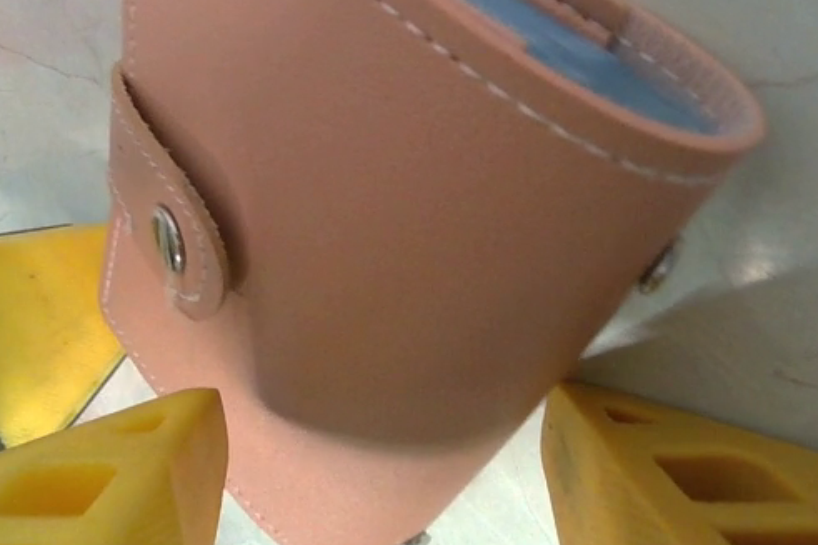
To line the gripper up with the card holder located at (407, 152), it should move 0.2cm to the right and 4.7cm up.
